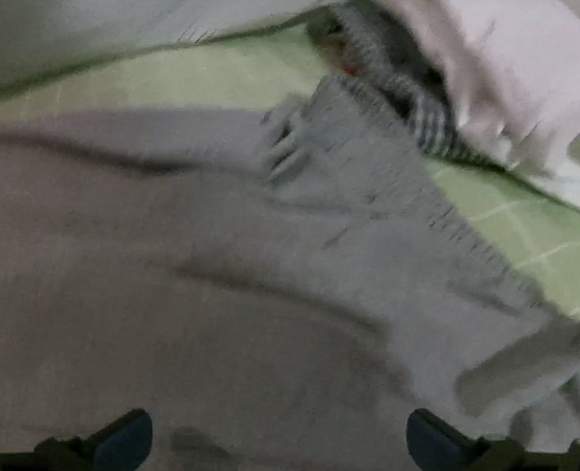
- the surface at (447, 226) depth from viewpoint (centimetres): 27
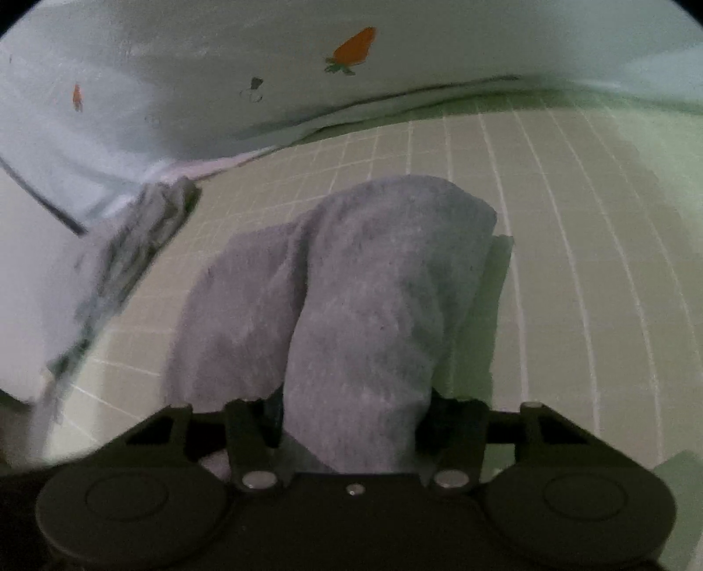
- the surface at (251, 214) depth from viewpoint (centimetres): 32
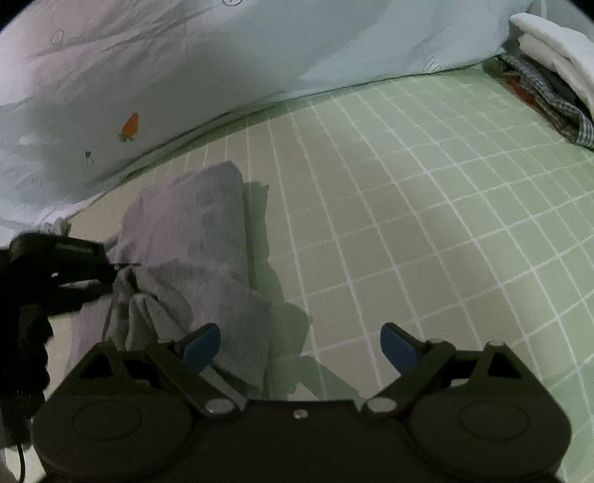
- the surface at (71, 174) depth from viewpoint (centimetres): 39
